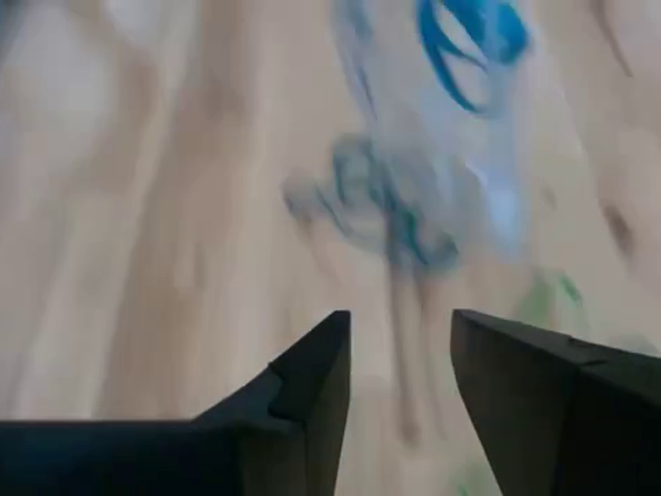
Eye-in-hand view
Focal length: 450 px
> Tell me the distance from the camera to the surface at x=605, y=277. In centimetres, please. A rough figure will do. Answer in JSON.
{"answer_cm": 23}
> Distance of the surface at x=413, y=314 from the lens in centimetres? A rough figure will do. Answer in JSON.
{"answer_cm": 25}
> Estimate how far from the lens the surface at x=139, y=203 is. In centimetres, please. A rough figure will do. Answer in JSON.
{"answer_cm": 32}
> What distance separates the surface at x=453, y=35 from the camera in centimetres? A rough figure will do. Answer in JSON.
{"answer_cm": 35}
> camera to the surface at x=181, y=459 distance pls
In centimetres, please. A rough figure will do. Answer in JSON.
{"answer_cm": 4}
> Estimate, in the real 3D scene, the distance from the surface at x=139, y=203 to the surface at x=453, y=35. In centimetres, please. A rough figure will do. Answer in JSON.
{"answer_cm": 27}
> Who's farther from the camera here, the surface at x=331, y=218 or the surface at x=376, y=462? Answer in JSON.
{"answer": "surface at x=331, y=218"}
